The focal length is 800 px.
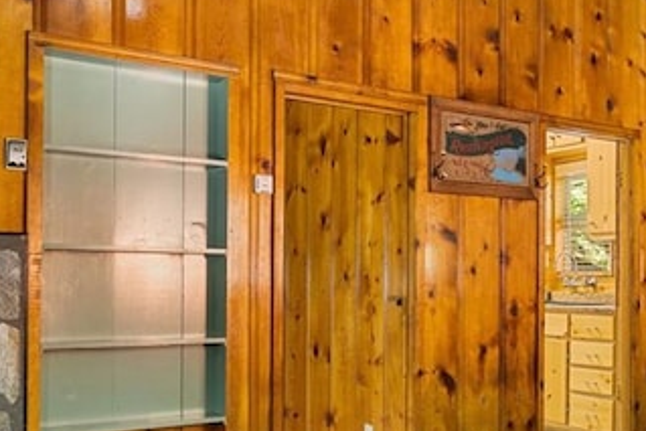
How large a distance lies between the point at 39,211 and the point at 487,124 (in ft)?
7.52

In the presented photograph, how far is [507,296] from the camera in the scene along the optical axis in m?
4.38

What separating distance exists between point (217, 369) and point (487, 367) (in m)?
1.51

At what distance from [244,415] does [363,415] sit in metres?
1.11

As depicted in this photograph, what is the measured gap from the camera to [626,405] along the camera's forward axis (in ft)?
15.9

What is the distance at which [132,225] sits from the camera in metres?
3.56

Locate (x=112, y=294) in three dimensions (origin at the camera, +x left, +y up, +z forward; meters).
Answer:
(0.87, -0.34, 3.52)

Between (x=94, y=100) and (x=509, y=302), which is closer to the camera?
(x=94, y=100)

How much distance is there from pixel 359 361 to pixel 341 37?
5.89 feet

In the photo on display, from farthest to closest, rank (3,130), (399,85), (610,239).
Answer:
1. (610,239)
2. (399,85)
3. (3,130)

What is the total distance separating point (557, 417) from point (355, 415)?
1.90m

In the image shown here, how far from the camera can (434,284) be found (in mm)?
4159

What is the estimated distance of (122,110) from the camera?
3581 millimetres

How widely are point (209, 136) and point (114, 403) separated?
1.23 metres

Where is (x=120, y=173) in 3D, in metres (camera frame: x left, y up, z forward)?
(0.83, 0.17, 3.55)

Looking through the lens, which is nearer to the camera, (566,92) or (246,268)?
(246,268)

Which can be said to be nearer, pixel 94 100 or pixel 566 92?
pixel 94 100

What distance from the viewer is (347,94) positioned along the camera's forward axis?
3981 mm

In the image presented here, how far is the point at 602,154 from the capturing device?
5.66 m

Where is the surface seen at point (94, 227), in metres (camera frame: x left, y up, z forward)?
(0.93, -0.06, 3.50)

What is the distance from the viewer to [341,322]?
188 inches

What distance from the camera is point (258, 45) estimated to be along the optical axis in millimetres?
3793

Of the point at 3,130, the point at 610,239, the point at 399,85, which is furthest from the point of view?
the point at 610,239
